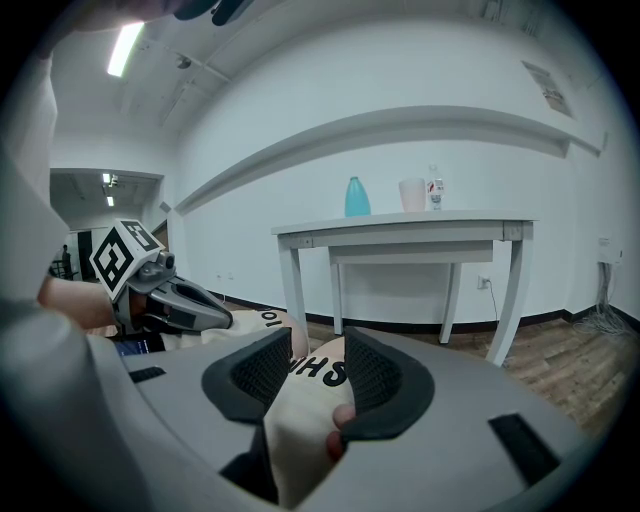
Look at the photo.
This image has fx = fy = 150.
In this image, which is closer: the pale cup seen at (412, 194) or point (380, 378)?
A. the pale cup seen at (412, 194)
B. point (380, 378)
B
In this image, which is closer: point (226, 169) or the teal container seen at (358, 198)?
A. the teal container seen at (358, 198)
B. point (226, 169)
A
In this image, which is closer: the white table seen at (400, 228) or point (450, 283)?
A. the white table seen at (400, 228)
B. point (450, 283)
A
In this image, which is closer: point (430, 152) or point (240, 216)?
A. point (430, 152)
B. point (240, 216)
A
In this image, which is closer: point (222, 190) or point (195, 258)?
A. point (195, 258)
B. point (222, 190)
B
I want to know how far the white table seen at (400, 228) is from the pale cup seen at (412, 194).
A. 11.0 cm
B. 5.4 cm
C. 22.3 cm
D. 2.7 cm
A
